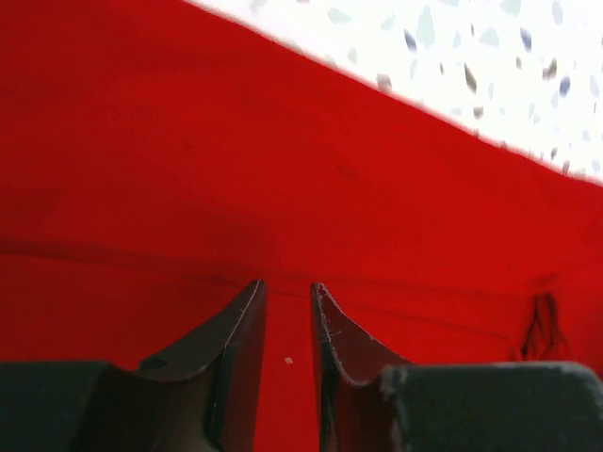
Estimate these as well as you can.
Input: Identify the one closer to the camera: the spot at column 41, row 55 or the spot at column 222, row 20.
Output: spot at column 41, row 55
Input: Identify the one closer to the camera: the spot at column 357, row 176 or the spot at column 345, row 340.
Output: spot at column 345, row 340
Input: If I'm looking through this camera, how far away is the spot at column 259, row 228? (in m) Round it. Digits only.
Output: 0.18
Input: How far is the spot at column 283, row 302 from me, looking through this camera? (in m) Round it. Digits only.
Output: 0.19
